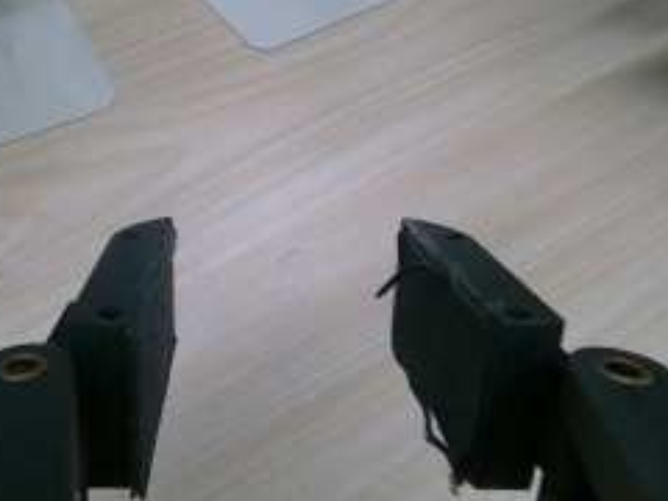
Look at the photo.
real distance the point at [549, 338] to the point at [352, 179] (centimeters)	15.4
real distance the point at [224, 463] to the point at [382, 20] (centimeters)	20.7
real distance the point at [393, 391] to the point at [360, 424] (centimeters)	1.5
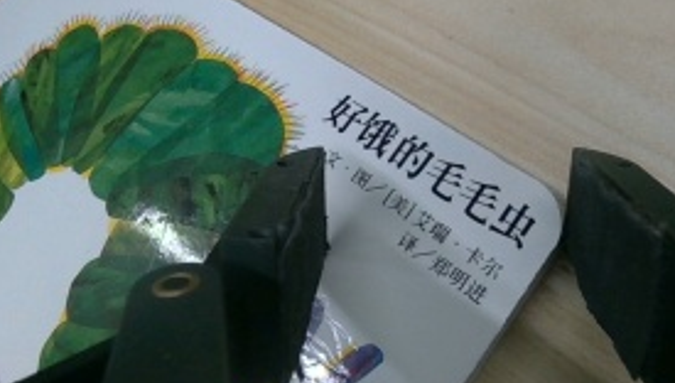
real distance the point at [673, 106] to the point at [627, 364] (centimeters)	6.5
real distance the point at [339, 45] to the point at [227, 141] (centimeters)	4.1
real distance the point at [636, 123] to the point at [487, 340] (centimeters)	5.8
